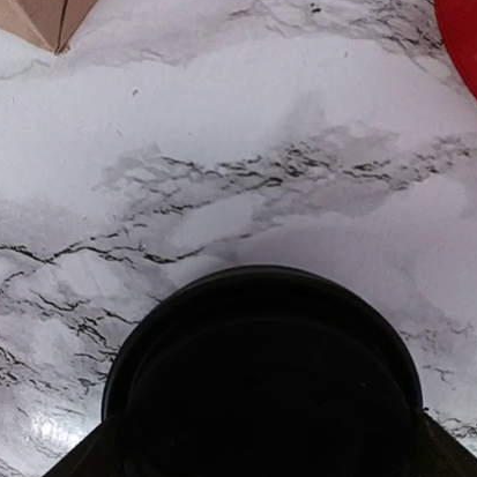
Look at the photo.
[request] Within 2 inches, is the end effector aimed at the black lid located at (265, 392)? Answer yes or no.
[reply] Yes.
